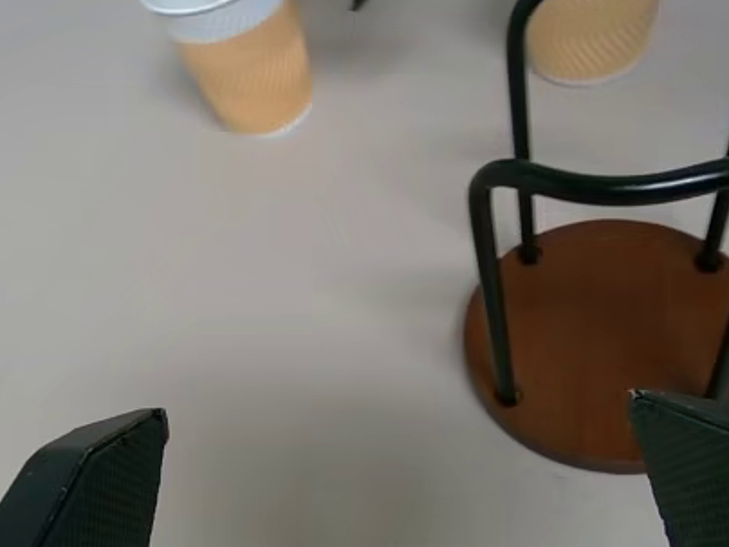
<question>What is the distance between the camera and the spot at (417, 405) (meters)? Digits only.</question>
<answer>0.261</answer>
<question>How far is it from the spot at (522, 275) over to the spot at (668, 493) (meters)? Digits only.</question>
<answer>0.187</answer>
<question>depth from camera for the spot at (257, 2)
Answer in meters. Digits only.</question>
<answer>0.329</answer>
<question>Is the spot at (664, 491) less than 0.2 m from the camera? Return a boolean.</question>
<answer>true</answer>
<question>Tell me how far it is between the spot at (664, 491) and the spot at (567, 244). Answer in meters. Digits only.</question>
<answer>0.194</answer>
